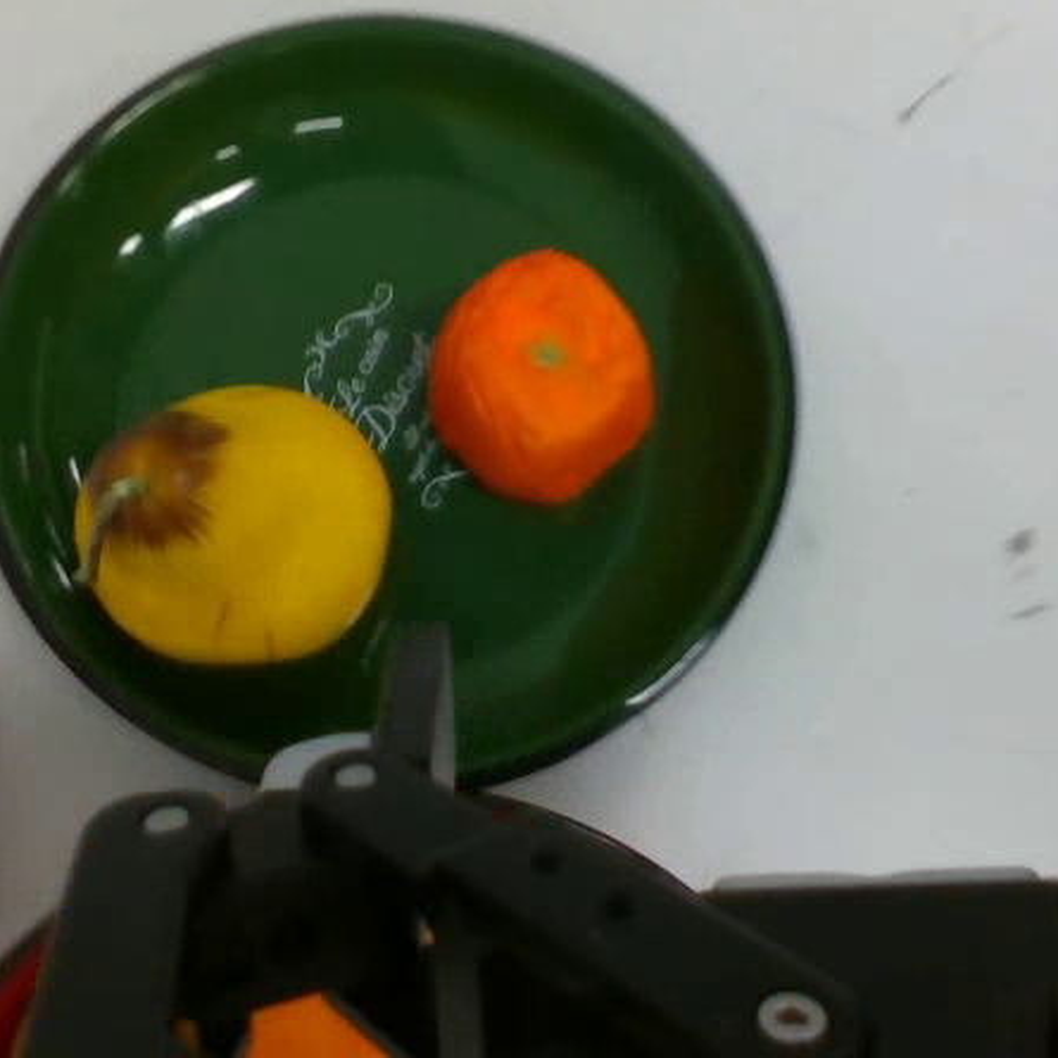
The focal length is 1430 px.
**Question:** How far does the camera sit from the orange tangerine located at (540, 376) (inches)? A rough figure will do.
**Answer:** 15 in

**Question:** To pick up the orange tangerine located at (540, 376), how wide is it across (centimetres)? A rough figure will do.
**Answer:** 6 cm

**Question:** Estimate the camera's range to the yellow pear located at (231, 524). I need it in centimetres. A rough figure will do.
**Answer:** 33 cm

